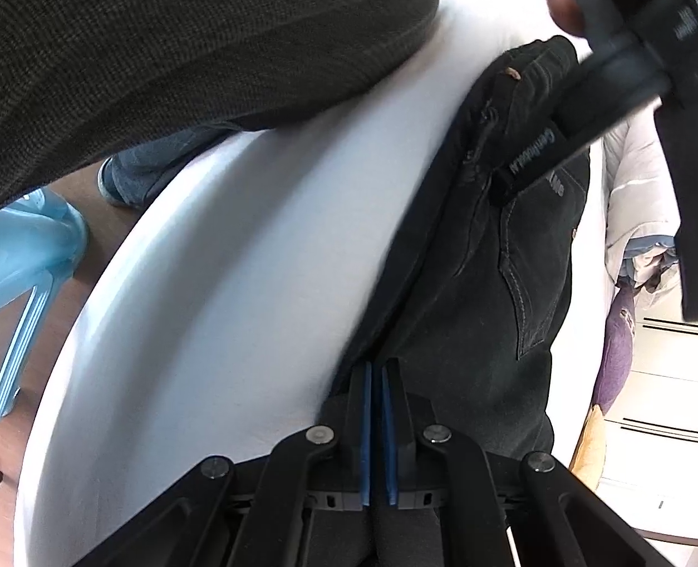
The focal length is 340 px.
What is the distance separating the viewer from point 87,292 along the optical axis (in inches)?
16.46

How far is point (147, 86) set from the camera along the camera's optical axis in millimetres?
71

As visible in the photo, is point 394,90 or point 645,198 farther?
point 645,198

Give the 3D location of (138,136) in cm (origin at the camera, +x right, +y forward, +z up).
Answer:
(-6.9, 8.8, 4.6)

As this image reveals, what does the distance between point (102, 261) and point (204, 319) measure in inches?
18.25

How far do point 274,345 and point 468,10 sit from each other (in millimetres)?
264

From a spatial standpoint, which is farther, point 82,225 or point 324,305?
point 82,225

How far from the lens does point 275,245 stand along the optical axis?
0.12m

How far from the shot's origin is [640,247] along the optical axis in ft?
1.83

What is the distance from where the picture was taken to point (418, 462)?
0.238 feet

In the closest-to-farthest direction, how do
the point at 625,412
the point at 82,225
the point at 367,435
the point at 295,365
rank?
the point at 367,435, the point at 295,365, the point at 82,225, the point at 625,412

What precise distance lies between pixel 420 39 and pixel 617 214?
0.76 meters

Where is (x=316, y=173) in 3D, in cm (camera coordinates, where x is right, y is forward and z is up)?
(-1.3, 12.4, 4.1)

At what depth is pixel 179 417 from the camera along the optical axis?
9.8cm

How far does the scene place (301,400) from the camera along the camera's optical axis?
112mm

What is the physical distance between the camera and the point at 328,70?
11.6 cm

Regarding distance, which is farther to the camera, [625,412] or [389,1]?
[625,412]

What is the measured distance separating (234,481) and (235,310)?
57 mm

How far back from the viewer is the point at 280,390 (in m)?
0.11

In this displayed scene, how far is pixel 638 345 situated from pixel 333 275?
2.99 meters

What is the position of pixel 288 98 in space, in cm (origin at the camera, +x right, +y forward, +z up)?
(-2.5, 12.0, 7.2)

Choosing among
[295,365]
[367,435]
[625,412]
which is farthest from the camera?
[625,412]

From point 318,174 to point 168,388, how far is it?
0.09m
